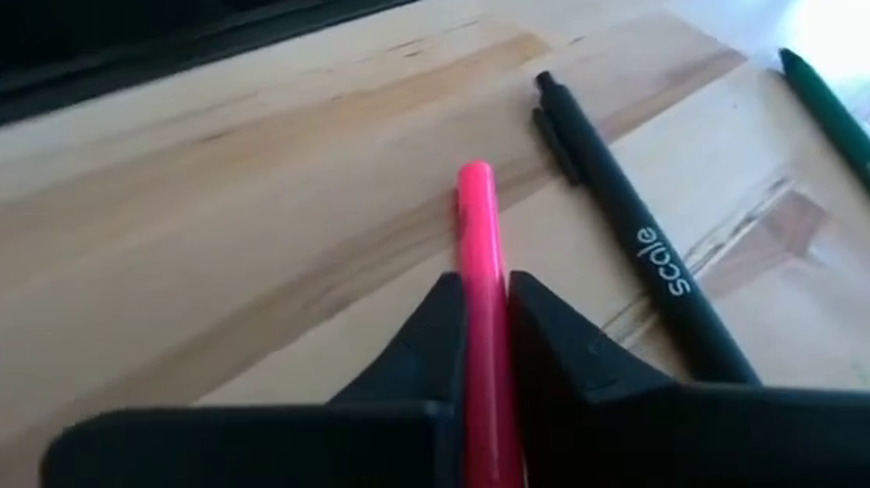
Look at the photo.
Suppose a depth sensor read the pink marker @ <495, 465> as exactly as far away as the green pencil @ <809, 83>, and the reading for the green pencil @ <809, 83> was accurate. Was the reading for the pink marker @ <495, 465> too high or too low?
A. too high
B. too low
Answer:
A.
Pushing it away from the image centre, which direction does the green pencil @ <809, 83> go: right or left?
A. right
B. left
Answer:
A.
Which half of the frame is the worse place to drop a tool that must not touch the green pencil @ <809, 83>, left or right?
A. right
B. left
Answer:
A.
